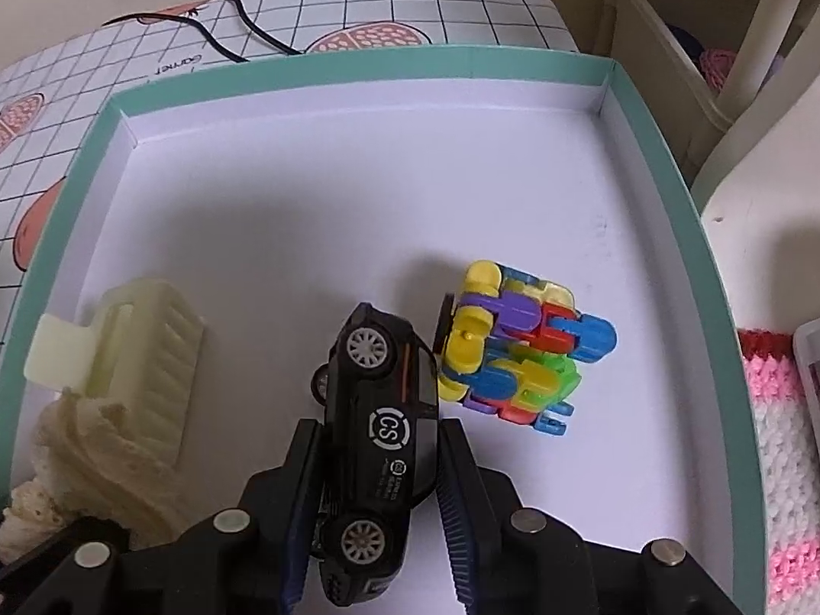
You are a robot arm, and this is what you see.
From the camera's view, which side of the black toy car should you push, right or left, to slide it toward the colourful block toy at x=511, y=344?
Answer:
left
If a divider were set up midway between the black toy car and the colourful block toy, which compartment would the black toy car end up in, from the camera's view: right or left?
Answer:
left
